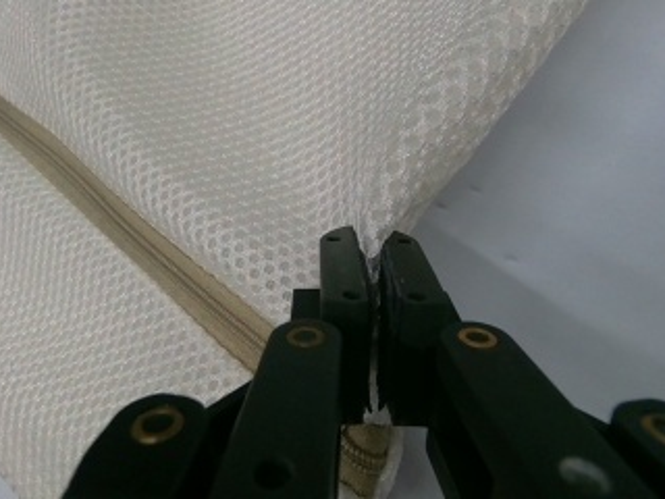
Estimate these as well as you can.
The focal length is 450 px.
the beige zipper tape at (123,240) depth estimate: 6.3 inches
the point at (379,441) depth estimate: 3.7 inches
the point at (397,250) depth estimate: 3.8 inches
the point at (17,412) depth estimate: 6.0 inches
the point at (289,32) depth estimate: 6.7 inches
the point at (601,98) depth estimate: 5.4 inches
